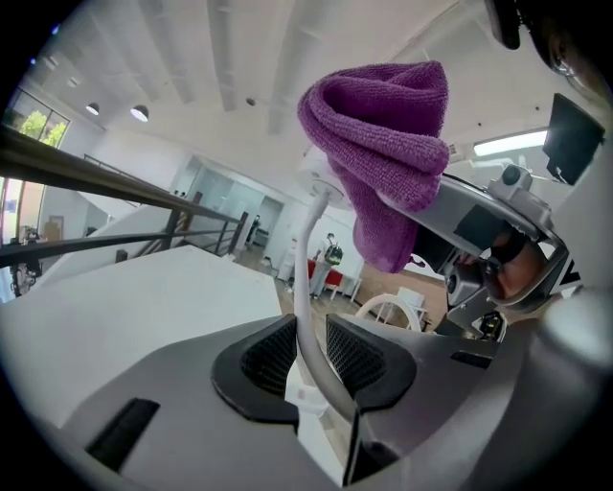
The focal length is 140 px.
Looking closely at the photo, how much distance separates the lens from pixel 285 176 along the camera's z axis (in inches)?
156.89

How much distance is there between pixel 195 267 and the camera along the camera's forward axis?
1.928 ft

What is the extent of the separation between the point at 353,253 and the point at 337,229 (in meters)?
1.05

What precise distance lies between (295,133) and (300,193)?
1687mm

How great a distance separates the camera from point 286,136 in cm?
358.9

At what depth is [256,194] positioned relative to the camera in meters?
5.52

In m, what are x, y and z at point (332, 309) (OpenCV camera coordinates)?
(0.496, 1.545, 3.256)

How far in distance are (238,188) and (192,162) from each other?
79.17 inches

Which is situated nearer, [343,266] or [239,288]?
[239,288]

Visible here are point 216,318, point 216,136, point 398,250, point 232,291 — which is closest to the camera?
point 398,250

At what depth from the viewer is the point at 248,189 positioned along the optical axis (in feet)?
17.68

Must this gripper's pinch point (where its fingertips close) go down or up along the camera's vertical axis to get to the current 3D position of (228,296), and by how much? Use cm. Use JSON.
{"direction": "down", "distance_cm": 15.5}

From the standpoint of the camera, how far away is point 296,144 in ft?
12.30

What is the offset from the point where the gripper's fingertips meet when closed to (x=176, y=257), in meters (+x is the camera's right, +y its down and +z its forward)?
(-0.675, 0.012, 0.451)

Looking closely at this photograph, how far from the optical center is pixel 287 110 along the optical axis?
2660 mm

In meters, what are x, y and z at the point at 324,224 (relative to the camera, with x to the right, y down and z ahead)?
(0.384, -0.608, 4.479)

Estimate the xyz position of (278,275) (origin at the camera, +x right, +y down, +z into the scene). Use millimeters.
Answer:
(-948, 885, 3970)

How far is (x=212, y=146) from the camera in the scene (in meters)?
3.21

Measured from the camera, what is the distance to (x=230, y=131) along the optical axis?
10.784 ft

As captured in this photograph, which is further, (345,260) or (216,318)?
(345,260)

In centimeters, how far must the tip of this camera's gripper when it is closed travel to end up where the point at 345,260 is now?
486.9

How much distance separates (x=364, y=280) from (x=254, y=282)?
4335 mm

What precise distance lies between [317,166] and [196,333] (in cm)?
43.9

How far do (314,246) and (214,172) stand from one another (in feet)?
16.44

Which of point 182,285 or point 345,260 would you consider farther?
point 345,260

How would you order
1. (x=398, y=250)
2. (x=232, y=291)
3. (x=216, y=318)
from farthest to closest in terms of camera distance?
(x=232, y=291) → (x=216, y=318) → (x=398, y=250)

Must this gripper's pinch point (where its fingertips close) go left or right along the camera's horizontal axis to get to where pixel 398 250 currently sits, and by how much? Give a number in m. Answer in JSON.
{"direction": "right", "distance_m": 0.072}
